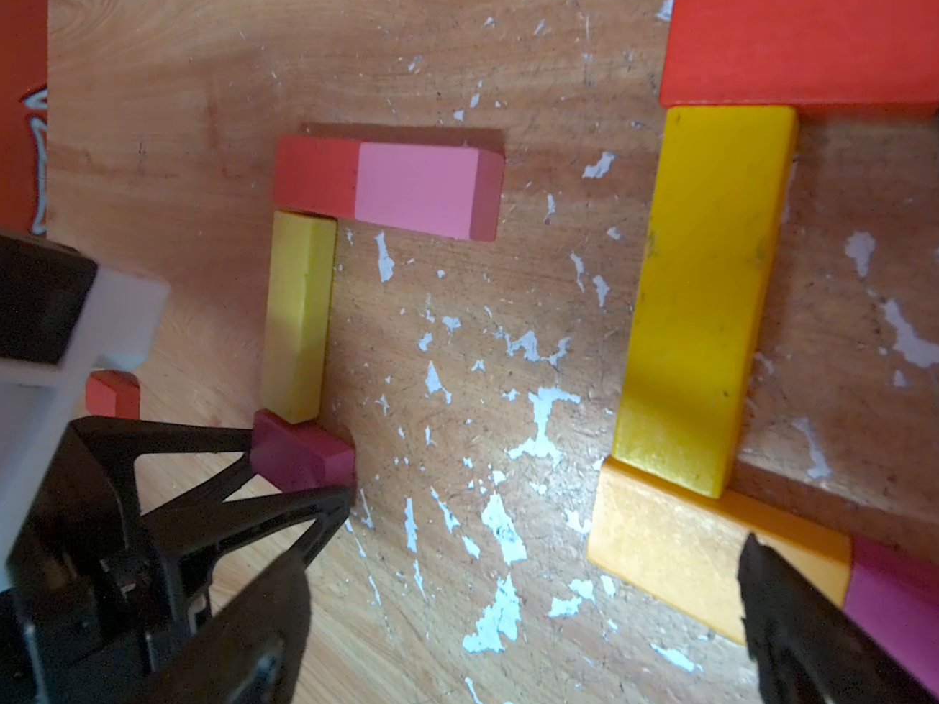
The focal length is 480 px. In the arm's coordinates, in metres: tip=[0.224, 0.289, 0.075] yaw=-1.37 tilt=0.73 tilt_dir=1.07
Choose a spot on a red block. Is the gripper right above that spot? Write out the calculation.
Red block: at (314, 172)
Going straight down, the gripper lands at: (623, 494)
Gap right in the image: about -0.138 m
Gap up in the image: about 0.099 m
Image right, in the arm's axes = (cos(yaw), sin(yaw)) = (cos(-1.37), sin(-1.37)) = (0.199, -0.980)
Image up, in the arm's axes = (-sin(yaw), cos(yaw)) = (0.980, 0.199)
Move = gap right * image right + gap up * image up = -0.138 * (0.199, -0.980) + 0.099 * (0.980, 0.199) = (0.070, 0.155) m
New position = tip + move = (0.224, 0.289) + (0.070, 0.155) = (0.294, 0.444) m
Length of the move = sqrt(0.070^2 + 0.155^2) = 0.170 m
Lined up (within 0.02 m)? 0.170 >= 0.02, so no
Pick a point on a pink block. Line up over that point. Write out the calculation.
Pink block: at (425, 190)
Going straight down, the gripper lands at: (623, 494)
Gap right in the image: about -0.074 m
Gap up in the image: about 0.086 m
Image right, in the arm's axes = (cos(yaw), sin(yaw)) = (cos(-1.37), sin(-1.37)) = (0.199, -0.980)
Image up, in the arm's axes = (-sin(yaw), cos(yaw)) = (0.980, 0.199)
Move = gap right * image right + gap up * image up = -0.074 * (0.199, -0.980) + 0.086 * (0.980, 0.199) = (0.070, 0.090) m
New position = tip + move = (0.224, 0.289) + (0.070, 0.090) = (0.294, 0.379) m
Length of the move = sqrt(0.070^2 + 0.090^2) = 0.114 m
Lined up before the move (within 0.02 m)? 0.114 >= 0.02, so no
